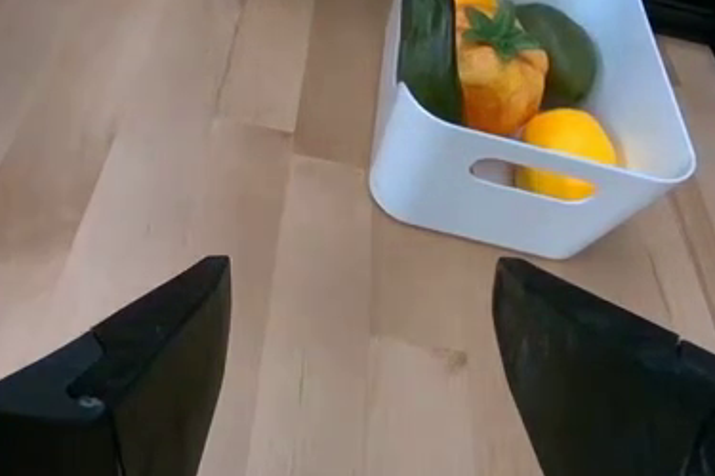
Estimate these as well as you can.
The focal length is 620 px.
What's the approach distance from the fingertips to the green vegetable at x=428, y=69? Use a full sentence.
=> The forward distance from the fingertips along the approach axis to the green vegetable at x=428, y=69 is 198 millimetres.
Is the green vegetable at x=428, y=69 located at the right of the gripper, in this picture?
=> yep
